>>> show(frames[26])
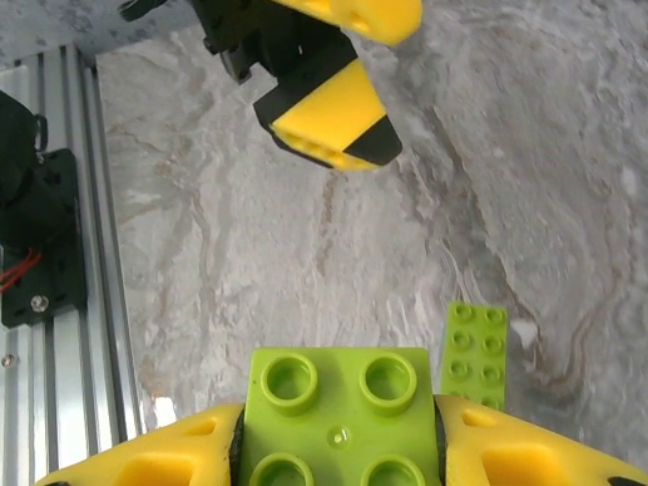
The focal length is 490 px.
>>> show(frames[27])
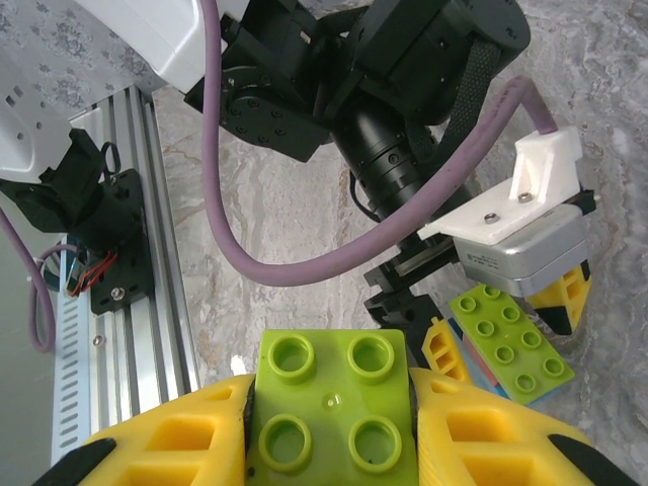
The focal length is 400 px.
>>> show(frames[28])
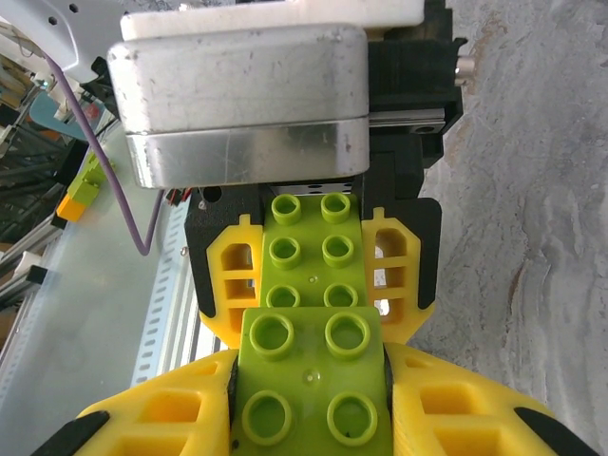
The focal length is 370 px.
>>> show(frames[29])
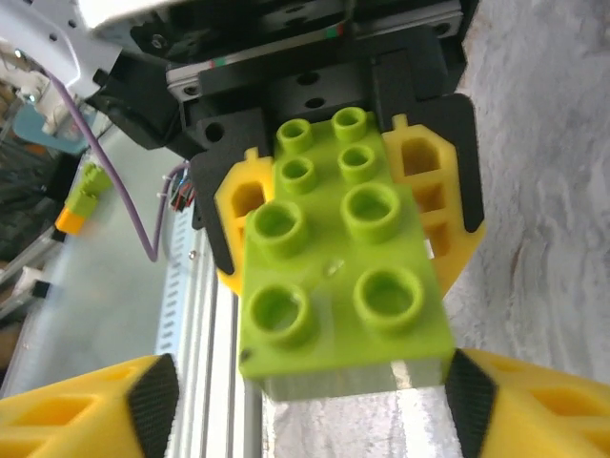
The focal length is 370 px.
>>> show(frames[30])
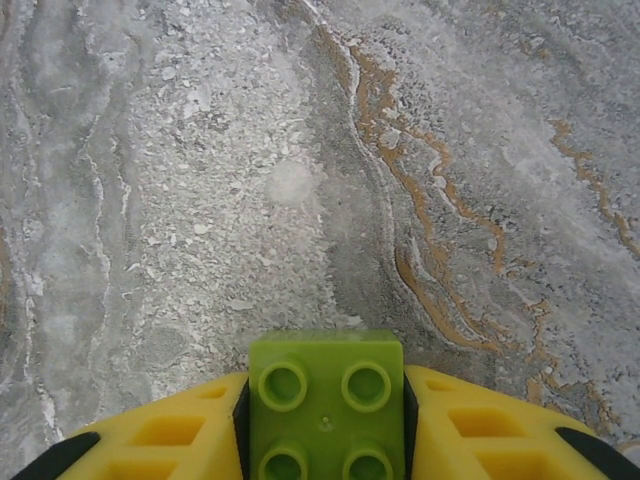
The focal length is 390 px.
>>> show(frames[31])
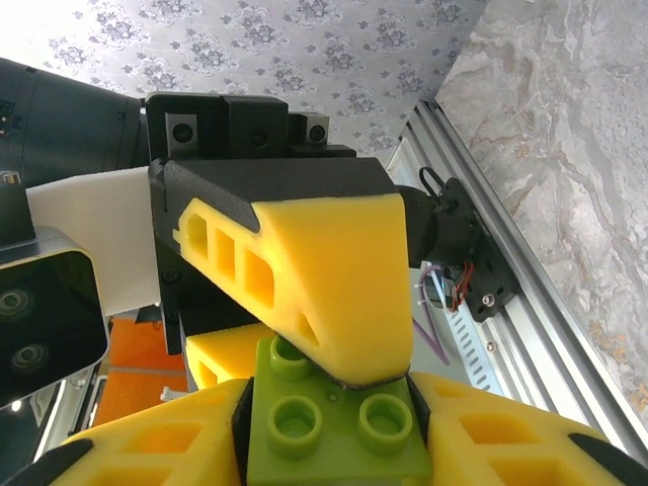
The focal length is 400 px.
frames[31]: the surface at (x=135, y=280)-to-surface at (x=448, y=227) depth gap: 0.313 m.
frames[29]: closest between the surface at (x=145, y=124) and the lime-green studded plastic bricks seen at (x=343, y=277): The lime-green studded plastic bricks seen at (x=343, y=277).
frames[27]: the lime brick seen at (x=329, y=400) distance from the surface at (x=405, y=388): 0.016 m.
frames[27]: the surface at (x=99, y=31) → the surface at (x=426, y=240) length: 0.611 m.
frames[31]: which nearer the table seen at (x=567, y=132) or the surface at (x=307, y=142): The surface at (x=307, y=142).
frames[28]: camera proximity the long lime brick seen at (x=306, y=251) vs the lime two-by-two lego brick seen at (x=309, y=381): The lime two-by-two lego brick.
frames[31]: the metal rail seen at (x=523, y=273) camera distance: 0.409 m.
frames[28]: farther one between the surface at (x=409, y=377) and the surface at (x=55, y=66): The surface at (x=55, y=66).
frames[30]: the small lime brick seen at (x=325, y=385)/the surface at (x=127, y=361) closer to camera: The small lime brick seen at (x=325, y=385).
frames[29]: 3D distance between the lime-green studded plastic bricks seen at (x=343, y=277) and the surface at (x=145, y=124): 0.335 m.
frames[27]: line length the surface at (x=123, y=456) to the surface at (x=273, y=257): 0.343 m.
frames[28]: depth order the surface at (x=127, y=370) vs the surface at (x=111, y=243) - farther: The surface at (x=111, y=243).
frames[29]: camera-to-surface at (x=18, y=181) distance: 3.223 m.
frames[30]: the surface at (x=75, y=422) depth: 0.102 m.
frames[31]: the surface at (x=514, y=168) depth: 0.446 m.
